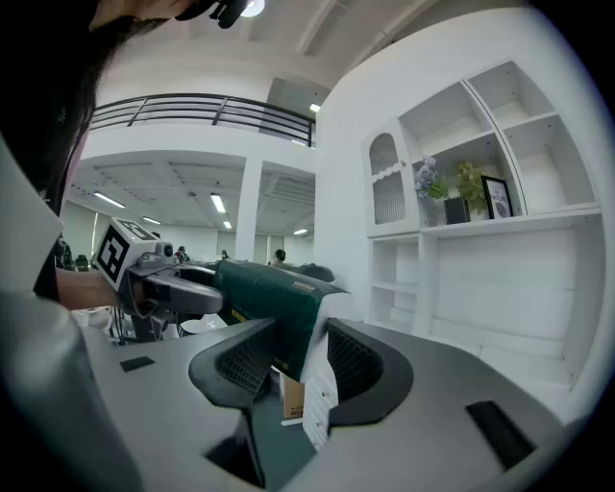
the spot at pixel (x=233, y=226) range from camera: 5.14 m.
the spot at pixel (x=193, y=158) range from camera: 1.52 m.
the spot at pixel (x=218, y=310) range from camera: 0.14 m.
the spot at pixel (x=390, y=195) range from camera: 0.66 m.
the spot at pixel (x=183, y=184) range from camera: 2.50 m.
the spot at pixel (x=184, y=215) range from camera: 4.23 m.
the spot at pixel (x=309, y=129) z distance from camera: 2.30 m.
